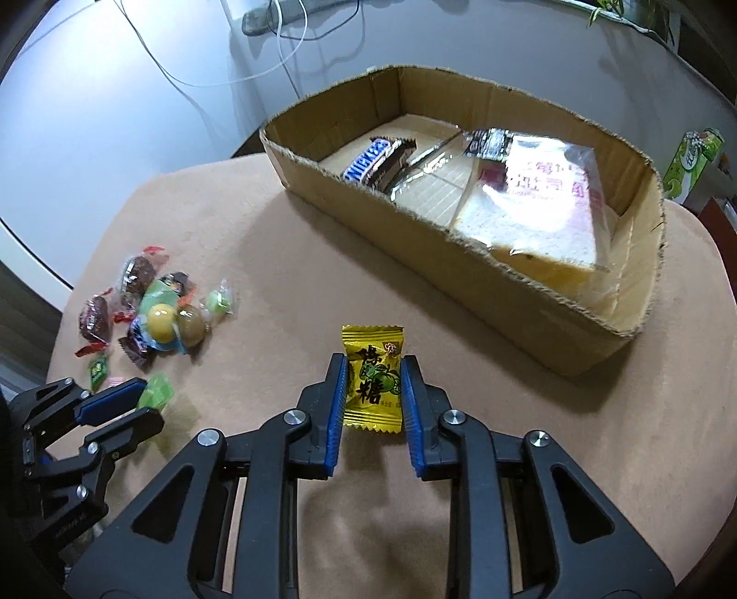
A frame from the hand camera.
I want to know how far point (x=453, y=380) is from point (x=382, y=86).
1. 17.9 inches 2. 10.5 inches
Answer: 2
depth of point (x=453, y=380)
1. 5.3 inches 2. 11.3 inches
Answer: 1
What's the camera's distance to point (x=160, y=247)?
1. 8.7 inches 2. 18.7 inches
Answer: 1
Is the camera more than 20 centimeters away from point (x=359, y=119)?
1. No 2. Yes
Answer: 2
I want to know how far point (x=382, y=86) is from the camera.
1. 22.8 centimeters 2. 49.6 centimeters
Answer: 1
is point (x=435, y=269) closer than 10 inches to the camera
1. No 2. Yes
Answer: 2
